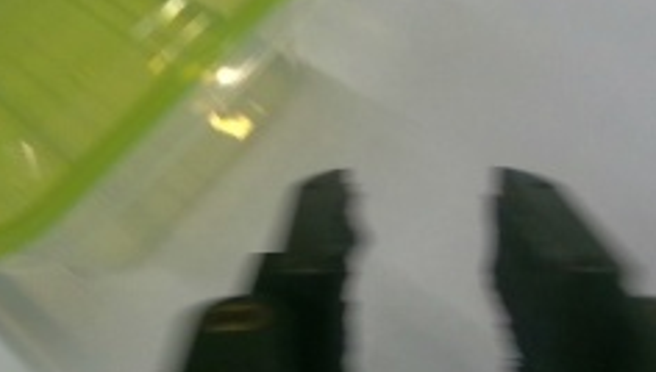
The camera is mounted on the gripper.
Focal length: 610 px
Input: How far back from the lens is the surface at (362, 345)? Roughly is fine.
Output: 15 cm, roughly.
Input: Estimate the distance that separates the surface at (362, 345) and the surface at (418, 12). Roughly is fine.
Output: My estimate is 11 cm.
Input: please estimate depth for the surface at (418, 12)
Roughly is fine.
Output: The depth is 19 cm.
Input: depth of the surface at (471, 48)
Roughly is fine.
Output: It's about 18 cm away.
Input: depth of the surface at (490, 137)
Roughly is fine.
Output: It's 17 cm away.
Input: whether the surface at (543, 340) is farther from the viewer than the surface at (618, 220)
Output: Nope
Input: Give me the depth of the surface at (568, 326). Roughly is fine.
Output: Somewhere near 7 cm.
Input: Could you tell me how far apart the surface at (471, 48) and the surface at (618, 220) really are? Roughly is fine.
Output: I get 7 cm.
